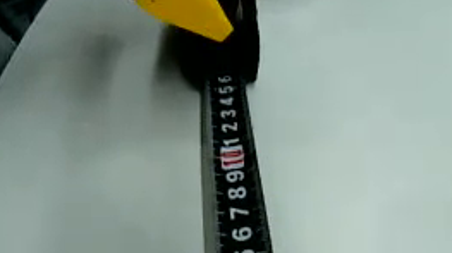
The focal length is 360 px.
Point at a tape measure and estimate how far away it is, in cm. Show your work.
Pixel: (241, 248)
Edge pixels: (208, 238), (267, 228)
Size in pixels = sqrt((267 - 208)^2 + (238 - 228)^2) = 60 px
Physical size: about 2.3 cm
Depth = focal length * physical size / size in pixels = 360 * 2.3 / 60 = 13.8 cm
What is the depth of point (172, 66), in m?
0.235
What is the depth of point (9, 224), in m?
0.173
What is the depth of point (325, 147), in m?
0.193
